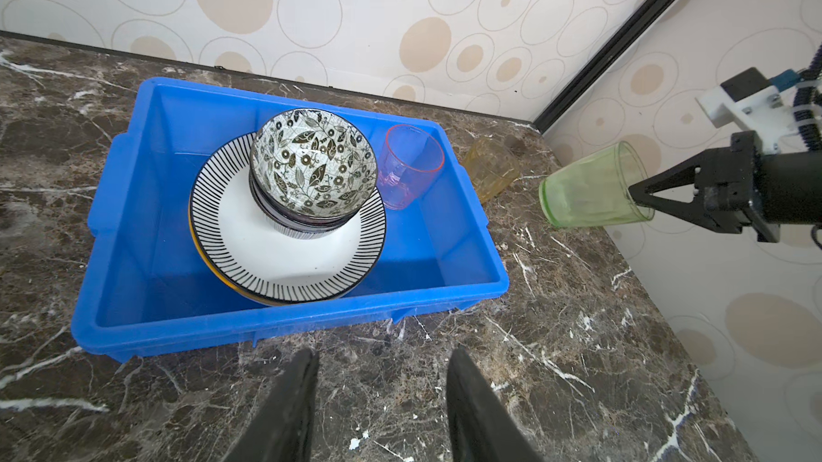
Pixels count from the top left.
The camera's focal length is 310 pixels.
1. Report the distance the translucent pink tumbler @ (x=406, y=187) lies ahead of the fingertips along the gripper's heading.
The translucent pink tumbler @ (x=406, y=187) is 306 millimeters ahead.
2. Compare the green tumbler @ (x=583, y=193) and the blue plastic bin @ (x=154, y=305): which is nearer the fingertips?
My pick is the blue plastic bin.
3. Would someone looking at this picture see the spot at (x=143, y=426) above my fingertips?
No.
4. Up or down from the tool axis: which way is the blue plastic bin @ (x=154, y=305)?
In gripper coordinates, pointing straight at the blue plastic bin @ (x=154, y=305) requires the gripper to move down.
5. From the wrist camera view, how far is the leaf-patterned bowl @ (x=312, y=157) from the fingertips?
About 270 millimeters from the leaf-patterned bowl @ (x=312, y=157).
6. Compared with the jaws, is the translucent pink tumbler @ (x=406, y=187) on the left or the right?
Right, as far as I can tell.
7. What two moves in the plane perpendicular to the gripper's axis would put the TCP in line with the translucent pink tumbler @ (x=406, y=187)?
Aligning the claw with the translucent pink tumbler @ (x=406, y=187) in gripper coordinates takes 39 millimeters right and 87 millimeters down.
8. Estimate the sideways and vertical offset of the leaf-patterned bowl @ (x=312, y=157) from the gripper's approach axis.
The alignment correction needed for the leaf-patterned bowl @ (x=312, y=157) in the gripper's own frame is 71 millimeters left and 29 millimeters down.
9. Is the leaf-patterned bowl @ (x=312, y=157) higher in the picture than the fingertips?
Yes.
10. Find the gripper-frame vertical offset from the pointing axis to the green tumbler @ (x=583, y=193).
The up/down move of the end effector in its own frame that lines it up with the green tumbler @ (x=583, y=193) is 69 millimeters down.
